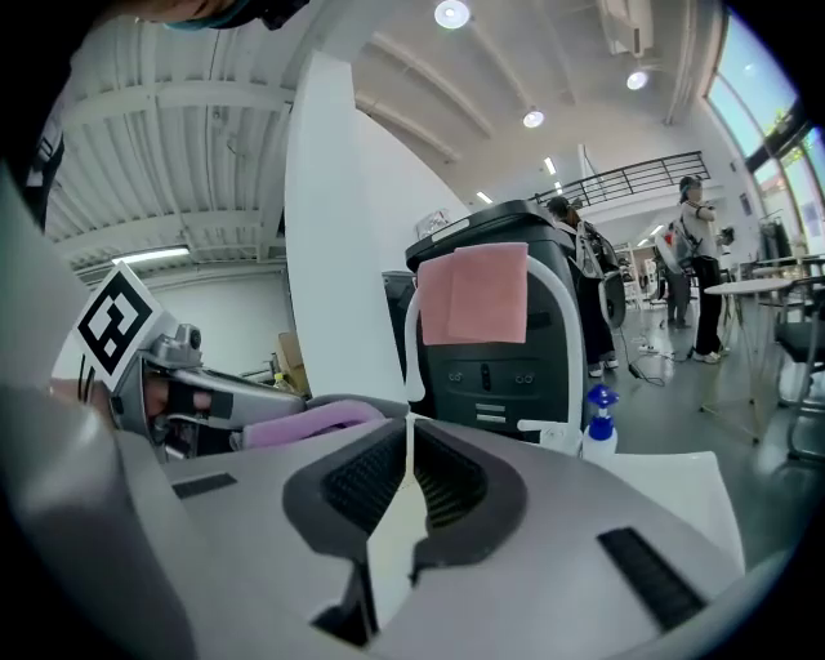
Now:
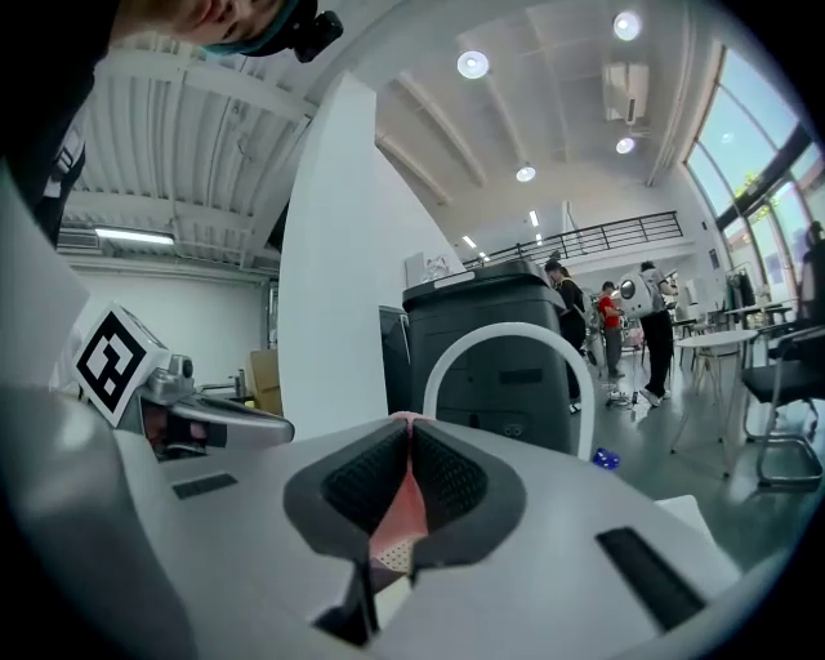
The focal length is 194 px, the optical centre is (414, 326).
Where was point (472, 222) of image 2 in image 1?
[484, 176]
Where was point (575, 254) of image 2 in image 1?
[597, 201]
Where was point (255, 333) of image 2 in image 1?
[283, 319]
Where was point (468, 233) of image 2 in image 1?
[482, 189]
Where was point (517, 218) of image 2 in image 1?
[532, 167]
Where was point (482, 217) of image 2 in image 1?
[494, 170]
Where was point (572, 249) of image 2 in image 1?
[594, 195]
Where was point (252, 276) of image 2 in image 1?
[271, 266]
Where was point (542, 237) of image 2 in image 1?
[561, 185]
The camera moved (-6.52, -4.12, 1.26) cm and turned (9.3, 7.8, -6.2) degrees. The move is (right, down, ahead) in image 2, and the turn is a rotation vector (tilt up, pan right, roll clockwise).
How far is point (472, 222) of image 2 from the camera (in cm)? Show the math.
Same point in image 1: (484, 176)
Lens distortion: too large to triangulate
Depth ≈ 526.4 cm
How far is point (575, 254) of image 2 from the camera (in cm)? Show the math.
Same point in image 1: (597, 201)
Lens distortion: too large to triangulate
Depth ≈ 398.8 cm
